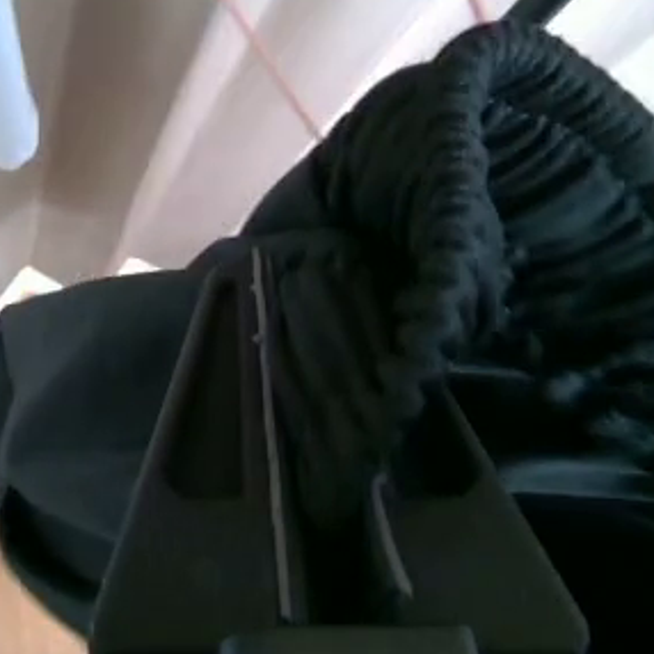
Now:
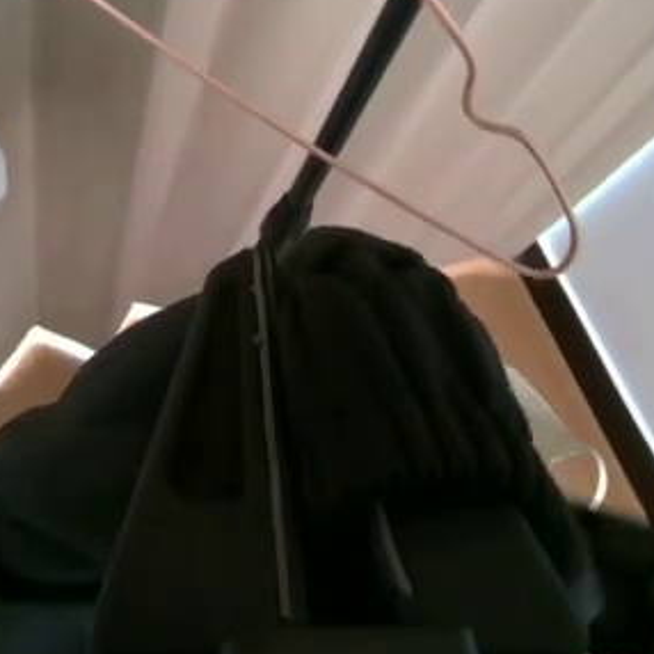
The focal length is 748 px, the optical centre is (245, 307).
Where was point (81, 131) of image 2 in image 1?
[113, 93]
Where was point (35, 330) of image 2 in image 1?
[26, 270]
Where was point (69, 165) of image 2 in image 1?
[95, 124]
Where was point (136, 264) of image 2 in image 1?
[142, 228]
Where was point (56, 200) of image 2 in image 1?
[75, 155]
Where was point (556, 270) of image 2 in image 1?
hidden
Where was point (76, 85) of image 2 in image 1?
[118, 48]
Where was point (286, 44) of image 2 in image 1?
[336, 41]
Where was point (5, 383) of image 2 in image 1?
out of view
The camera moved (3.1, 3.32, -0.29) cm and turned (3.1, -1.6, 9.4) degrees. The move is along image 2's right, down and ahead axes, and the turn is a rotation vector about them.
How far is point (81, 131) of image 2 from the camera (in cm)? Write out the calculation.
Match in image 1: (113, 93)
Lens distortion: small
Without the rotation = (113, 93) rotated by (-3.1, 1.6, -9.4) degrees = (107, 159)
Disparity in y = 159 − 131 = 28 px
Pixels from centre = 159 − 307 = -148 px
Depth = (focal length × move down − pixels from centre × move ahead) / disparity = (748 × 3.32 − (-148) × (-0.29)) / 28 = (2483.36 − 42.92) / 28 = 2440.44 / 28 = 87.2 cm
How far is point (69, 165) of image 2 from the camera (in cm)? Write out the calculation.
Match in image 1: (95, 124)
Lens distortion: small
Without the rotation = (95, 124) rotated by (-3.1, 1.6, -9.4) degrees = (94, 192)
Disparity in y = 192 − 165 = 27 px
Pixels from centre = 192 − 307 = -115 px
Depth = (focal length × move down − pixels from centre × move ahead) / disparity = (748 × 3.32 − (-115) × (-0.29)) / 27 = (2483.36 − 33.35) / 27 = 2450.01 / 27 = 90.7 cm
